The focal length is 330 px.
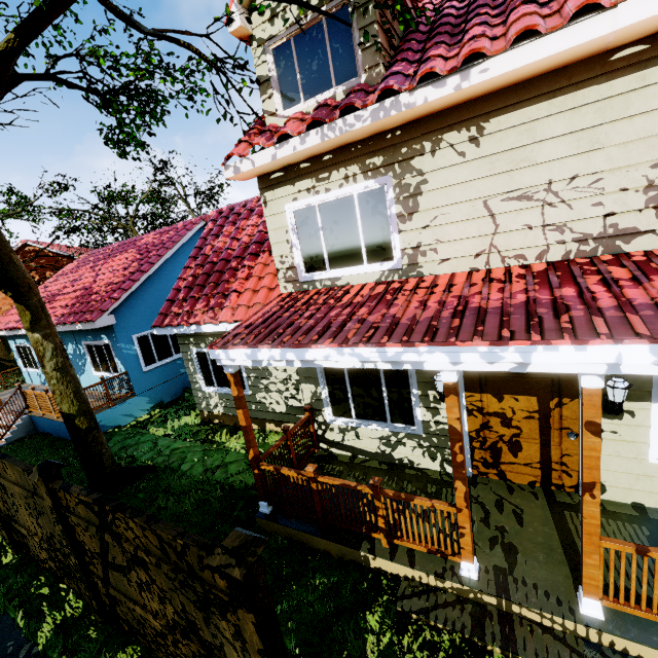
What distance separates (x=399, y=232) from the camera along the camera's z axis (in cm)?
513

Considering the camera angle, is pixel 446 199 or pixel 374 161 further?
pixel 374 161

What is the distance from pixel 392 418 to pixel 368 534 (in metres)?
2.02

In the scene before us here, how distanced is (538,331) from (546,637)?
335 cm

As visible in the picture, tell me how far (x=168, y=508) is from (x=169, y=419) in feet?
15.3

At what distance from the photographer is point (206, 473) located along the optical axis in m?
7.79

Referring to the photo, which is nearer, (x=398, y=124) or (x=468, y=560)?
(x=468, y=560)

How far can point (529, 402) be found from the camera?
4.96 meters

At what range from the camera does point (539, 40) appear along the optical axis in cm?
342

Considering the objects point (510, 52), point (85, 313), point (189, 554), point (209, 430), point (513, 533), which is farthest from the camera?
point (85, 313)

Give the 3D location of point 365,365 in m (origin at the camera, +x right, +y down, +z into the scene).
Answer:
(0.42, 0.42, 3.80)

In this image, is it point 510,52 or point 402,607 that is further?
point 402,607

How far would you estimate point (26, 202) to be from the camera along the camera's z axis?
34.8 m

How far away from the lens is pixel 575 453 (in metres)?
4.83

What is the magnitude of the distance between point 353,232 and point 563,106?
304 cm

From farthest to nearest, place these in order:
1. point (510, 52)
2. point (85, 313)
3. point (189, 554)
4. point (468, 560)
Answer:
point (85, 313)
point (468, 560)
point (510, 52)
point (189, 554)

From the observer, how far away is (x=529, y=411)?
500 cm

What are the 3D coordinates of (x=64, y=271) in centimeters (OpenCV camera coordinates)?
(-1418, -306, 1762)

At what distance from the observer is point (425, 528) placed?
4.84 meters

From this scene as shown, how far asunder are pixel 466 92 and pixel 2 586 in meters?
10.6

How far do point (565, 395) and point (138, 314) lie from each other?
12803mm

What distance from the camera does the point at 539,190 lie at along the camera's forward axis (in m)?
4.15

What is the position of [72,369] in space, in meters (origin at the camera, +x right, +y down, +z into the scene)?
(-5.60, 0.89, 7.19)
